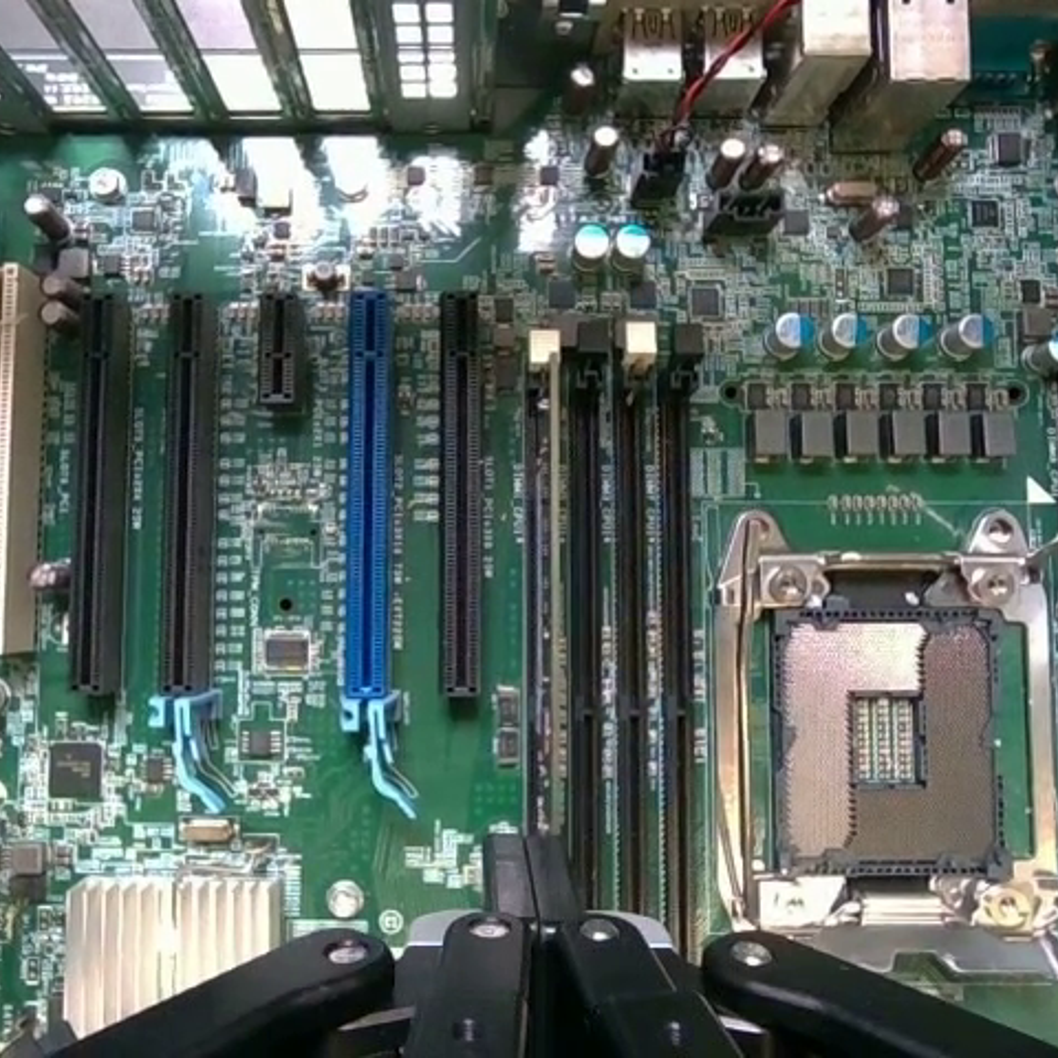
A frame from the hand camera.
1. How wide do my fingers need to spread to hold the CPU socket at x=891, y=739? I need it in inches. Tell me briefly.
The estimated width of the CPU socket at x=891, y=739 is 3.1 inches.
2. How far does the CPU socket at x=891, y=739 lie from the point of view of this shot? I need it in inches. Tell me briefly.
The distance between the lens and the CPU socket at x=891, y=739 is 7.6 inches.
